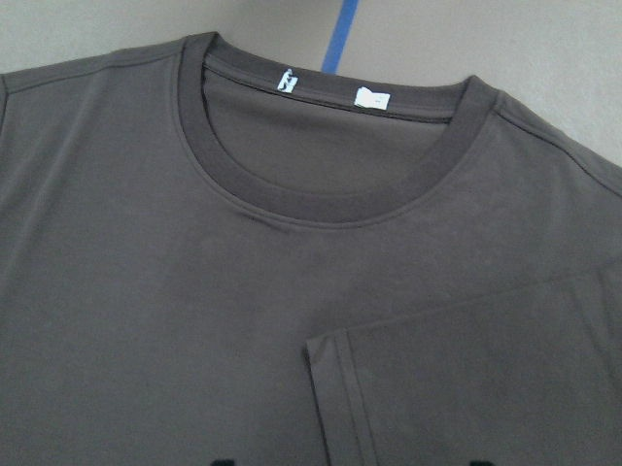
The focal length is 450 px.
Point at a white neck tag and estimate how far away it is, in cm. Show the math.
Location: (367, 99)
Opposite edges: (357, 95), (386, 104)
Size in pixels = sqrt((386 - 357)^2 + (104 - 95)^2) = 30 px
Physical size: about 1.9 cm
Distance from the camera = focal length * physical size / size in pixels = 450 * 1.9 / 30 = 28.5 cm
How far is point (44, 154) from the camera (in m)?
0.290
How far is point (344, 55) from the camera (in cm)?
28.7
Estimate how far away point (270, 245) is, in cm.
25.5
